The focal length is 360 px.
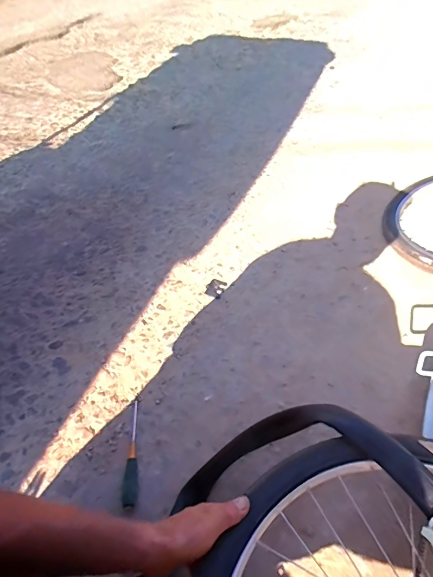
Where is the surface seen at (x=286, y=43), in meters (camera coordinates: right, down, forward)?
(0.433, -1.525, 2.260)

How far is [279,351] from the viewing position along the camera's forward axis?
831 millimetres

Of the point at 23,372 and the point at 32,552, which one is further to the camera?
the point at 23,372

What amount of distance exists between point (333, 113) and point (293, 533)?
1.585 meters

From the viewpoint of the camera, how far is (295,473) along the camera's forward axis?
494mm

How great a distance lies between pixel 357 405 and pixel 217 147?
1151 mm

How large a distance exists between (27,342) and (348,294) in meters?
0.801

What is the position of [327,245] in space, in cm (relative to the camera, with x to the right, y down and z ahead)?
(32.4, -12.6, 106.3)

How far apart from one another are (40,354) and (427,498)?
2.584 feet

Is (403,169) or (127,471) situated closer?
(127,471)

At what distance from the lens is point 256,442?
2.014 ft

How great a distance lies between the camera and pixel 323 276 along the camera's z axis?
984 mm

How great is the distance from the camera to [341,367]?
79.6cm

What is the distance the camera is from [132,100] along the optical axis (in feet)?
5.999

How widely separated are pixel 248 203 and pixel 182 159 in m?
0.367

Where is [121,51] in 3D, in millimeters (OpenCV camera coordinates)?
(-635, -1583, 2427)

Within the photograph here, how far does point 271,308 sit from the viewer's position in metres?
0.918

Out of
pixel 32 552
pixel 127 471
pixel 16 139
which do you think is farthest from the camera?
pixel 16 139

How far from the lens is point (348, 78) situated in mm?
1833

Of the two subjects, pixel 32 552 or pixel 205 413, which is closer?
pixel 32 552

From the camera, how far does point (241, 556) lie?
0.435m

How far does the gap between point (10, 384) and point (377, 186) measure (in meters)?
1.229

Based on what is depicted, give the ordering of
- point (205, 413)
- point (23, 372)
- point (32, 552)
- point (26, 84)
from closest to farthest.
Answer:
1. point (32, 552)
2. point (205, 413)
3. point (23, 372)
4. point (26, 84)
